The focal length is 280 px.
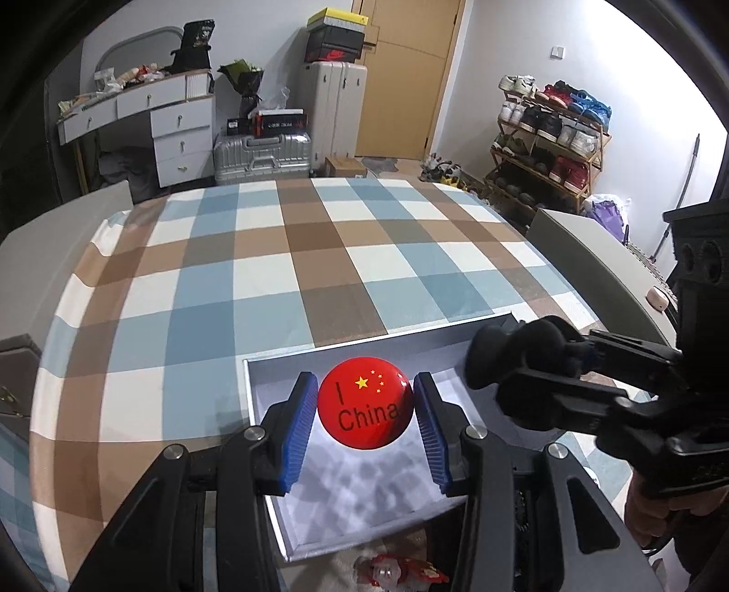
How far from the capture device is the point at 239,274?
10.36 inches

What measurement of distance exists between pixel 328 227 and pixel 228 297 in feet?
0.536

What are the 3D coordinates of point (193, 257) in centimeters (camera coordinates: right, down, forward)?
(-19.4, -6.0, 27.0)

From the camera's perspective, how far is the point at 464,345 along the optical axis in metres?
0.198

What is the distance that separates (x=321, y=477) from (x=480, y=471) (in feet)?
0.400

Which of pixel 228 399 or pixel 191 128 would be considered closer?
pixel 228 399

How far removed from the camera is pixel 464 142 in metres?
1.863

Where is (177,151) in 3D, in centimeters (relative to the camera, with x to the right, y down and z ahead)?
(-99.3, -84.4, 105.5)

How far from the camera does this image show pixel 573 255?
1.329ft

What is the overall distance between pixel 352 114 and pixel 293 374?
1.608 m

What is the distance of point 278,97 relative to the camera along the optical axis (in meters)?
1.172

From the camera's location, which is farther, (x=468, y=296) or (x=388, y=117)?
(x=388, y=117)

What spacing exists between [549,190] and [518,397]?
5.446ft

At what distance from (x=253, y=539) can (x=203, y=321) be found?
0.215 meters

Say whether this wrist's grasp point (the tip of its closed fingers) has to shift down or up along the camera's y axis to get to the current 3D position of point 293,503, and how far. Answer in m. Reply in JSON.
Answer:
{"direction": "down", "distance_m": 0.079}

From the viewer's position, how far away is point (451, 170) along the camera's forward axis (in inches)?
70.04

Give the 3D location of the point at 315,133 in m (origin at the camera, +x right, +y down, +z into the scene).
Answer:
(-0.272, -0.966, 1.288)

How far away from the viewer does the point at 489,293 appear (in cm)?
30.5

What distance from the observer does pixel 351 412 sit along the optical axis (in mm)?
110

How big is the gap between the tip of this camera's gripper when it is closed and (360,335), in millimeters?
105

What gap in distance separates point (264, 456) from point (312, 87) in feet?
5.477

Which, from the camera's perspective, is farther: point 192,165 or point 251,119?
point 192,165

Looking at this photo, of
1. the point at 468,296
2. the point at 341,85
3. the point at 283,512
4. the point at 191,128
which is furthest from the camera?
the point at 341,85

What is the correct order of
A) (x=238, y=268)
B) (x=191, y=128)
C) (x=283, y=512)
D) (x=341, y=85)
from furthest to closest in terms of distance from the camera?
(x=341, y=85) → (x=191, y=128) → (x=238, y=268) → (x=283, y=512)

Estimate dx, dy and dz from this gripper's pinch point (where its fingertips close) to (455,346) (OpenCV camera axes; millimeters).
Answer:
(65, -10, 62)

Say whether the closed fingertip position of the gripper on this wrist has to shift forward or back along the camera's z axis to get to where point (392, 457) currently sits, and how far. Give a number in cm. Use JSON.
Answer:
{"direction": "forward", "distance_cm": 3.4}

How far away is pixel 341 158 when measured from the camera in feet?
4.645
